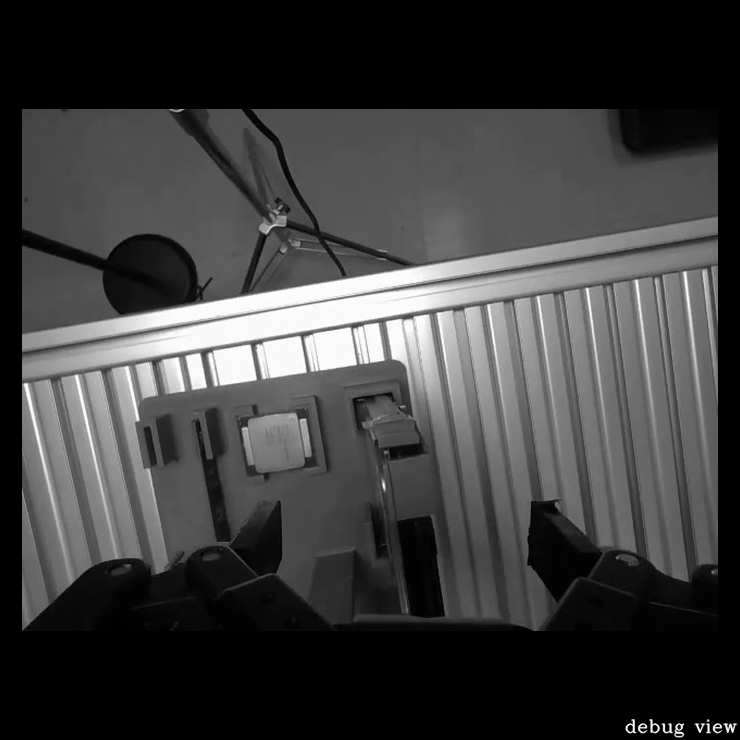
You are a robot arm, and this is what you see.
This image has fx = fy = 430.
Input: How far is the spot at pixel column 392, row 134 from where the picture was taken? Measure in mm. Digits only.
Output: 1162
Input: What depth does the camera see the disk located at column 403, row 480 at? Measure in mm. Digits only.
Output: 182
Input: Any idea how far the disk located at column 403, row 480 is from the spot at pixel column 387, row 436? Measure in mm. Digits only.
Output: 21
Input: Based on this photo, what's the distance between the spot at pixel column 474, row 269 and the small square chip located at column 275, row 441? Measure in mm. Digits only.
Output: 206
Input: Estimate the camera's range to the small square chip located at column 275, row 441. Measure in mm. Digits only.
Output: 324
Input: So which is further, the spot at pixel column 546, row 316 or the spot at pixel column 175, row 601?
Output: spot at pixel column 546, row 316
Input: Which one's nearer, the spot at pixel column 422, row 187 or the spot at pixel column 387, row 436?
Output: spot at pixel column 387, row 436
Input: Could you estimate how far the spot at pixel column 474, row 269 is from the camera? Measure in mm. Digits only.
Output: 344
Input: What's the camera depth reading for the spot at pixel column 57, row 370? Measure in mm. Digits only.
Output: 338
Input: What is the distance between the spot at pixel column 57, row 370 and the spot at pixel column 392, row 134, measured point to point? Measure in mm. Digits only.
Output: 1095
